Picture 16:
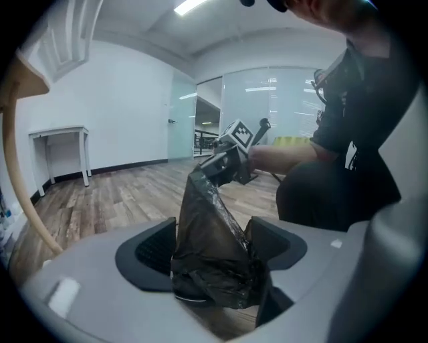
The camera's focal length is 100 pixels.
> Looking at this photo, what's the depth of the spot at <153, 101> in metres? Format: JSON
{"estimate_m": 1.78}
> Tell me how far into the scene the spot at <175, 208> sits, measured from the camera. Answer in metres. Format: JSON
{"estimate_m": 0.76}
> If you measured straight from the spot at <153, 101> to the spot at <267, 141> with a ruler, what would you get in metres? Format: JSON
{"estimate_m": 2.58}
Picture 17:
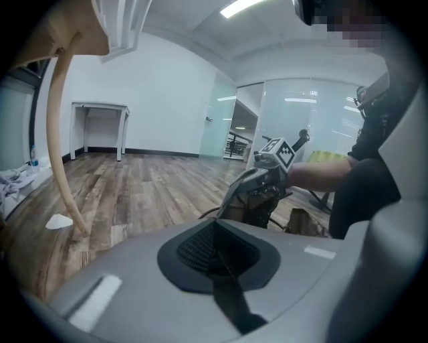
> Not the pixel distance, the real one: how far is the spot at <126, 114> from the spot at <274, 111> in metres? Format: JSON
{"estimate_m": 2.93}
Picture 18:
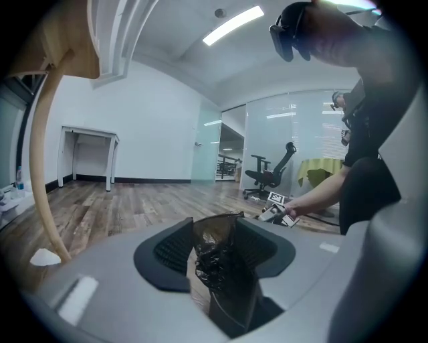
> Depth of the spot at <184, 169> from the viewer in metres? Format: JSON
{"estimate_m": 2.42}
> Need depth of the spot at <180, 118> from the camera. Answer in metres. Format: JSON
{"estimate_m": 2.21}
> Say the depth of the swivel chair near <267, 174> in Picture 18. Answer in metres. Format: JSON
{"estimate_m": 1.55}
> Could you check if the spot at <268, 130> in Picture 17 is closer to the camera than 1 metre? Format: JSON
{"estimate": false}
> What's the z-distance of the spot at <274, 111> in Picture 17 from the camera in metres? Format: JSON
{"estimate_m": 1.87}
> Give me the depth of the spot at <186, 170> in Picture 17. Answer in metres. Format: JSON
{"estimate_m": 1.41}
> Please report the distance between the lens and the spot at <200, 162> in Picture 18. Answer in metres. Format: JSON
{"estimate_m": 2.73}
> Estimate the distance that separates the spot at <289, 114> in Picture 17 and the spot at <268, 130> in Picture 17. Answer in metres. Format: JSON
{"estimate_m": 0.58}
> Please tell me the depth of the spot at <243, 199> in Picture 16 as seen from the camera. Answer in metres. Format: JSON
{"estimate_m": 0.98}
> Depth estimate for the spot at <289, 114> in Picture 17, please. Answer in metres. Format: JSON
{"estimate_m": 1.63}
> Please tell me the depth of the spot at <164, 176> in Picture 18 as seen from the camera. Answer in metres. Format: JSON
{"estimate_m": 2.09}
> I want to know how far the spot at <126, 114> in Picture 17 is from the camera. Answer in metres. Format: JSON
{"estimate_m": 1.26}
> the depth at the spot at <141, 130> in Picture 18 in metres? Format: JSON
{"estimate_m": 1.66}
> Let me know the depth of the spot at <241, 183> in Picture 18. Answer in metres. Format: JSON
{"estimate_m": 2.40}
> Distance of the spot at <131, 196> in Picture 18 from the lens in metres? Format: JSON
{"estimate_m": 1.03}
